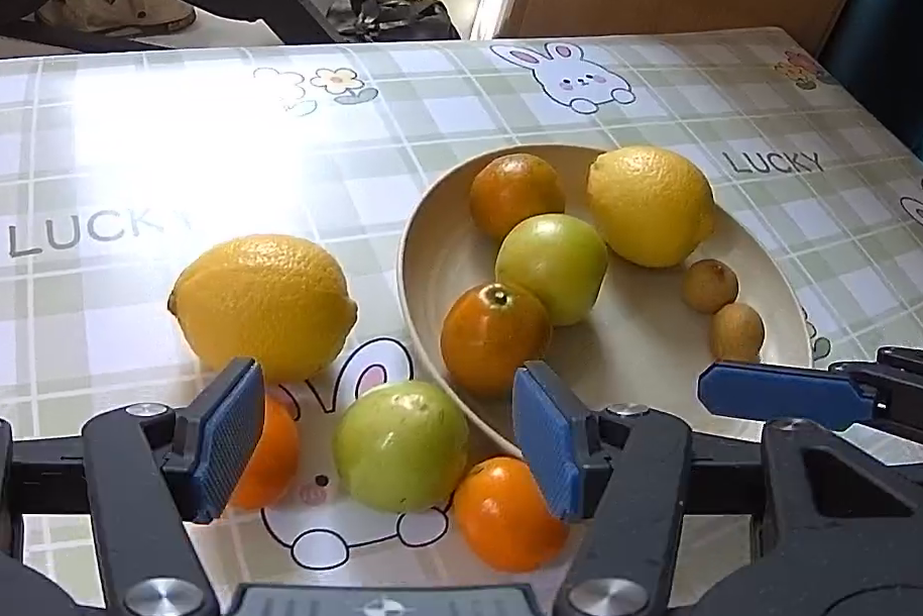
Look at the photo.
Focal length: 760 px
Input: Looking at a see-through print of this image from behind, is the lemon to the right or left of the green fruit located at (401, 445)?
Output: left
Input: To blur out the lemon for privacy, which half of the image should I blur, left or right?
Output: right
